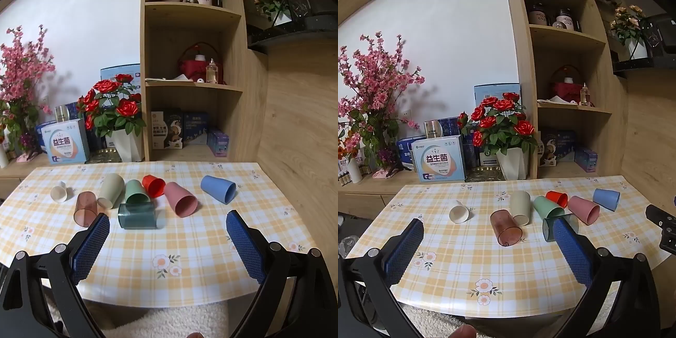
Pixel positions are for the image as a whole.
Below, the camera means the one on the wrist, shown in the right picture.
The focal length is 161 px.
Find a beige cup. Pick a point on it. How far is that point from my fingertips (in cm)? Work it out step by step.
Where the fingertips would meet: pixel (486, 214), depth ≈ 13.1 cm
Beige cup: pixel (521, 206), depth ≈ 47.7 cm
Ahead = object depth - fingertip depth = 47.7 - 13.1 = 34.6 cm
Right of the fingertips ≈ 10.4 cm
Down from the fingertips ≈ 7.0 cm
Straight-line distance = √(ahead² + right² + down²) = √(34.6² + 10.4² + 7.0²) = 36.8 cm
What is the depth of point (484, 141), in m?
0.669
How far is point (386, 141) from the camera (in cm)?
103.8
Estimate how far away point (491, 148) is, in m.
0.692
